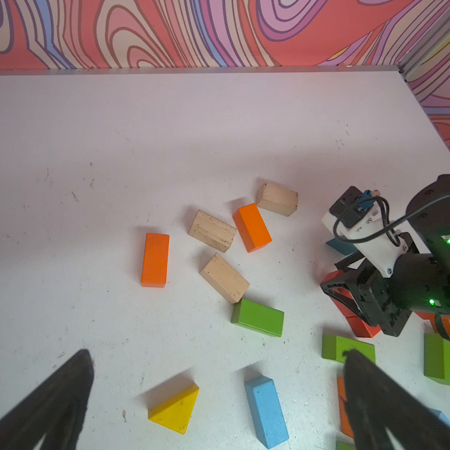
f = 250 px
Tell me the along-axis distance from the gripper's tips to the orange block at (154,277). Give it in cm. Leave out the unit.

18.0

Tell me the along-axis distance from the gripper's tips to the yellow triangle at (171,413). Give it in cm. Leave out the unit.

8.8

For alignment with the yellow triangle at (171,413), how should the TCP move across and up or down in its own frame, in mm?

left 45, then down 199

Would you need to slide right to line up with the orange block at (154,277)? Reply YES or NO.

NO.

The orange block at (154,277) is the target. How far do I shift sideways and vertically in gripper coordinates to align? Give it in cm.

left 7.2, then down 10.6

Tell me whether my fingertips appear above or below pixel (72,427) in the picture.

Above.

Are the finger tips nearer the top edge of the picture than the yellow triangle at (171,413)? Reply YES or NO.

YES.

